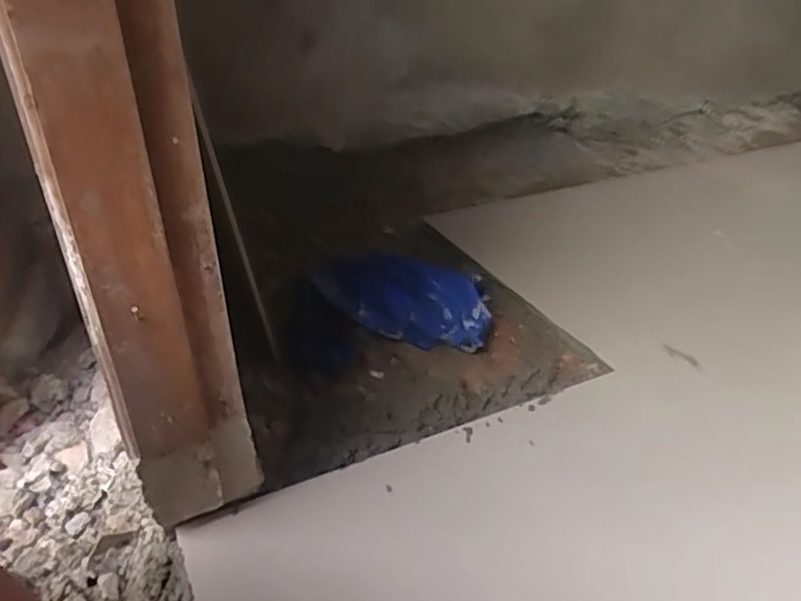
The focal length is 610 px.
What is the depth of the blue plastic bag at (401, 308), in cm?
98.4
